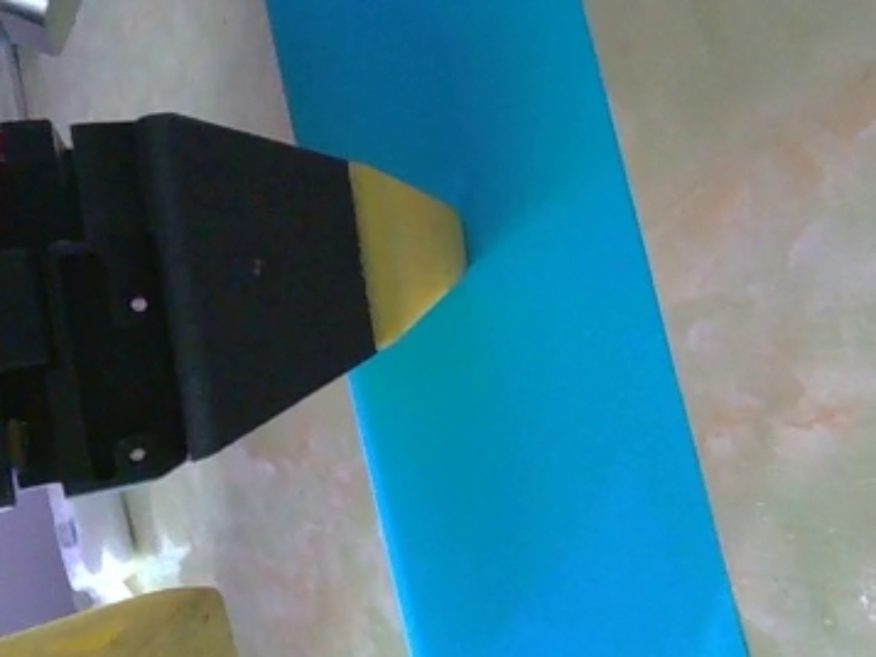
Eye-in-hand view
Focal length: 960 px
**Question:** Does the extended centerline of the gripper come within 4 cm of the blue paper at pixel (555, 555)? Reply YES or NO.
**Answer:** NO

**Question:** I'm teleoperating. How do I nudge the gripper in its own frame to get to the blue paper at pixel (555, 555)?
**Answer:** left: 0.7 cm, then down: 7.5 cm, then forward: 9.2 cm

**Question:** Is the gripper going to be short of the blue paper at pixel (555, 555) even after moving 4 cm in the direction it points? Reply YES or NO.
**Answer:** YES

